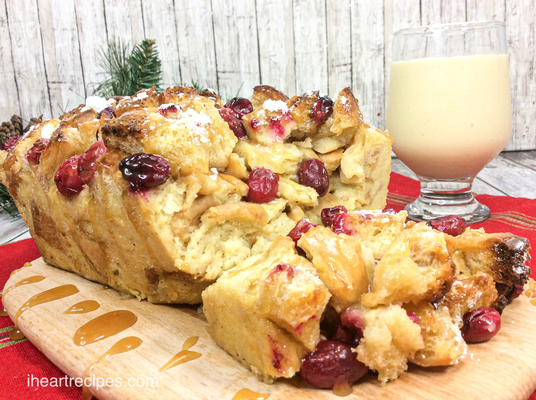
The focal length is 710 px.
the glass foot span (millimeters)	48
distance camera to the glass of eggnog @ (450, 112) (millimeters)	394
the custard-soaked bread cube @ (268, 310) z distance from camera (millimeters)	234
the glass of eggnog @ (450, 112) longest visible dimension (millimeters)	108
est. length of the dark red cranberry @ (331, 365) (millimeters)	21
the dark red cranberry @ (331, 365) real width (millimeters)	15
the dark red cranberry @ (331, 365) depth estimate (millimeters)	227
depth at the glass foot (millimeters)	424
